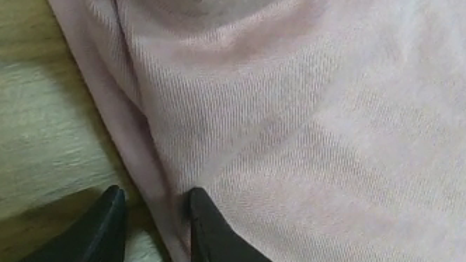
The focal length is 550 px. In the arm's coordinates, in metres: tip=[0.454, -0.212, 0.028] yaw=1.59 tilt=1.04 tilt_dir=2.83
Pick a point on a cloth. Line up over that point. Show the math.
Cloth: at (334, 0)
Going straight down, the gripper lands at: (147, 198)
Error right in the image ~ 0.047 m
Error up in the image ~ 0.056 m
Image right, in the arm's axes = (cos(yaw), sin(yaw)) = (cos(1.59), sin(1.59)) = (-0.019, 1.000)
Image up, in the arm's axes = (-sin(yaw), cos(yaw)) = (-1.000, -0.019)
Move = error right * image right + error up * image up = 0.047 * (-0.019, 1.000) + 0.056 * (-1.000, -0.019) = (-0.057, 0.046) m
Goal = tip + move = (0.454, -0.212) + (-0.057, 0.046) = (0.397, -0.166) m
Length of the move = sqrt((-0.057)**2 + 0.046**2) = 0.073 m
Lined up to begin with (within 0.02 m)? 0.073 >= 0.02, so no
